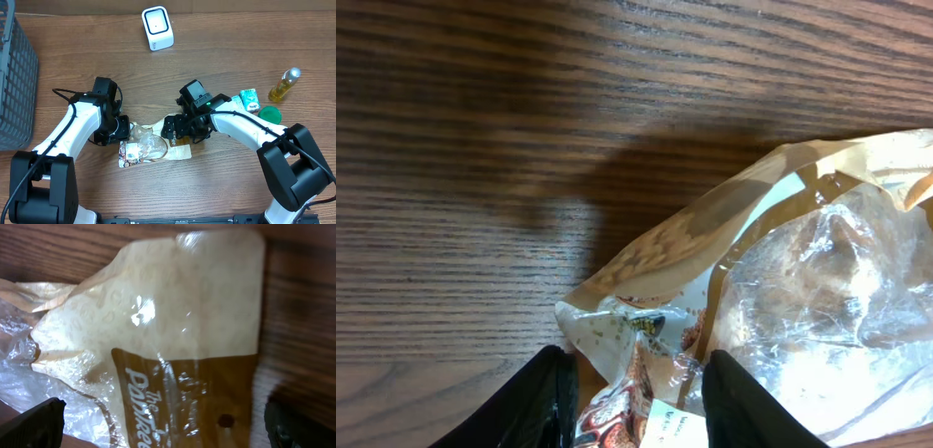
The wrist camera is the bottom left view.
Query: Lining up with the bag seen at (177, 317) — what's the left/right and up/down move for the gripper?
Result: 0.3 cm right, then 4.7 cm up
